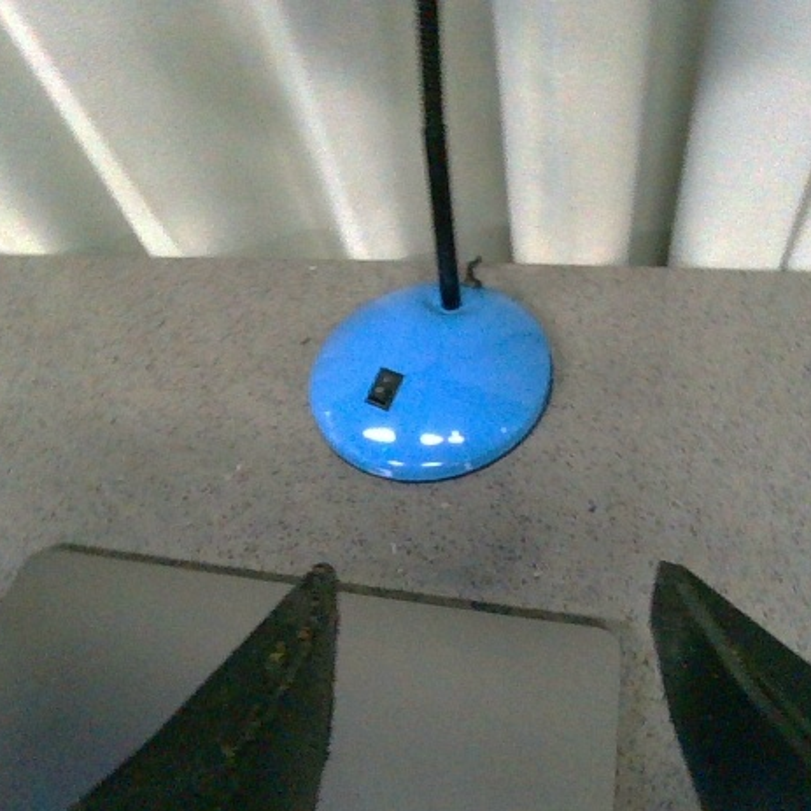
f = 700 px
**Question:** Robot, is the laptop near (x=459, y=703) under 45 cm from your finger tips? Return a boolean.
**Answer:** true

